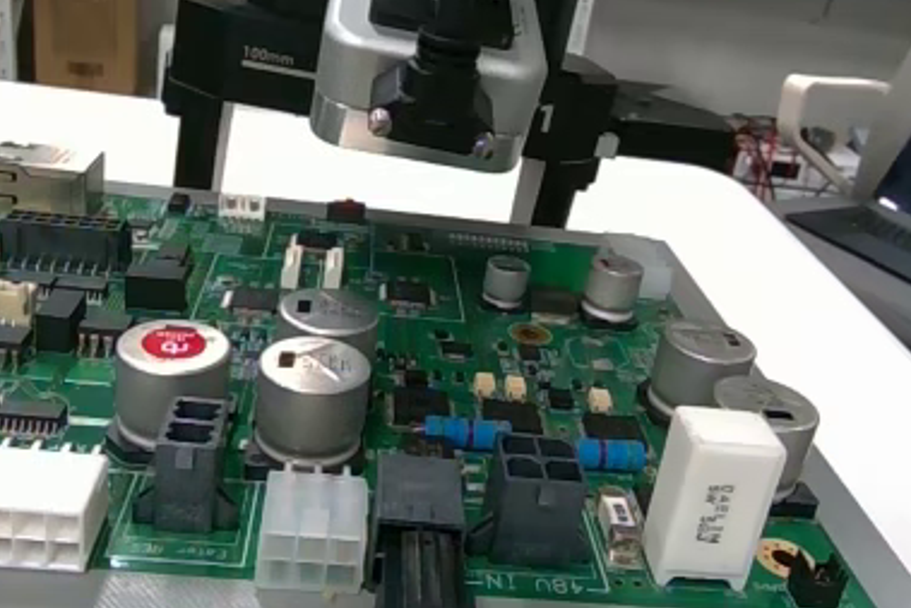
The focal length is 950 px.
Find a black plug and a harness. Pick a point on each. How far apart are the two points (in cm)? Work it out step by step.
Black plug: at (414, 493), depth ≈ 13.6 cm
Harness: at (426, 597), depth ≈ 11.7 cm
Difference in the image plane ≈ 0.9 cm
Depth difference = 13.6 - 11.7 = 1.9 cm
Total distance = √(difference in the image plane² + depth difference²) = √(0.9² + 1.9²) = 2.1 cm
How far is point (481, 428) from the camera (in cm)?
16.8
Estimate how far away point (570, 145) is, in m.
0.245
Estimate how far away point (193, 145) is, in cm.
25.9
